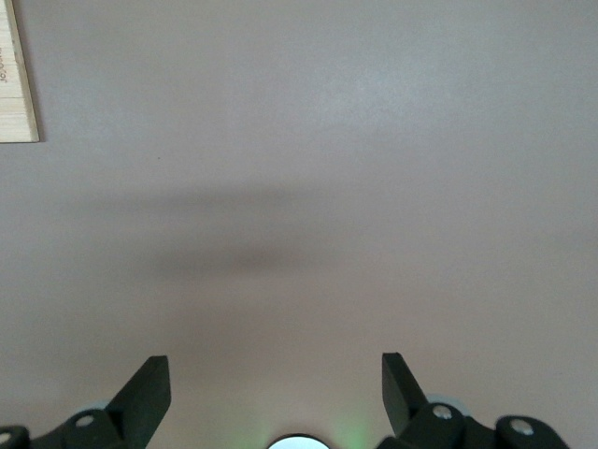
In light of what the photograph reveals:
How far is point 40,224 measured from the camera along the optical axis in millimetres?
590

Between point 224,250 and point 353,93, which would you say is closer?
point 353,93

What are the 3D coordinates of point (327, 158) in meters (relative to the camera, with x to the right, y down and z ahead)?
(0.040, -0.103, 0.553)

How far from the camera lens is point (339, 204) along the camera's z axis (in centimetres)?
57.0

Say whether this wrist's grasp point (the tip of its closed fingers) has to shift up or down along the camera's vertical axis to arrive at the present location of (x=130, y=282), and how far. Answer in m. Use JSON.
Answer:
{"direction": "down", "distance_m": 0.037}

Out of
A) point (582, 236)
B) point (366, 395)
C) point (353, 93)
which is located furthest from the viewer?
point (366, 395)

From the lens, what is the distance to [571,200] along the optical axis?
0.56m

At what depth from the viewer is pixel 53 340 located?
0.64 meters

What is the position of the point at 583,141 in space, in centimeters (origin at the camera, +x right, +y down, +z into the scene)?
(42.2, -12.6, 53.6)

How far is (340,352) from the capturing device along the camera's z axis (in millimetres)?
632

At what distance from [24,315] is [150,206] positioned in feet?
1.04

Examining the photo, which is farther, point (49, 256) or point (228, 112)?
point (49, 256)

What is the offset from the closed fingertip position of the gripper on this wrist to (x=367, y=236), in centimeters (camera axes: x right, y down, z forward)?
(11.7, -4.3, 41.7)

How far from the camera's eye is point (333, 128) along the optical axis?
54.2 centimetres

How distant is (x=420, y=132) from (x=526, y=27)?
19.8 cm

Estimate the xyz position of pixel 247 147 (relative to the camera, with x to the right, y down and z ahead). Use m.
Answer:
(-0.083, -0.120, 0.552)

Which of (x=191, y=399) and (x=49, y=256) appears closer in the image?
(x=49, y=256)

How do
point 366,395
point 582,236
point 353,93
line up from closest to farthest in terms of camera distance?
1. point 353,93
2. point 582,236
3. point 366,395

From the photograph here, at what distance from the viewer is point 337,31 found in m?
0.51

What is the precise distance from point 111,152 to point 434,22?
0.52 m

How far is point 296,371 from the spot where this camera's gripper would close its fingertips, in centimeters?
52.1

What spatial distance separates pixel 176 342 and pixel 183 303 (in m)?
0.08

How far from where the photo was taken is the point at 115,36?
0.52 meters

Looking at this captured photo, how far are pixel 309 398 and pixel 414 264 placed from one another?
31.2 centimetres

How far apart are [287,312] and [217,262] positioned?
14.6 centimetres

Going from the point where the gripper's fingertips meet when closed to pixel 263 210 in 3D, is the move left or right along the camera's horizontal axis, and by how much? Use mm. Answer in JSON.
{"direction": "left", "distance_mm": 50}

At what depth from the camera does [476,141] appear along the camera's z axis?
54.0 cm
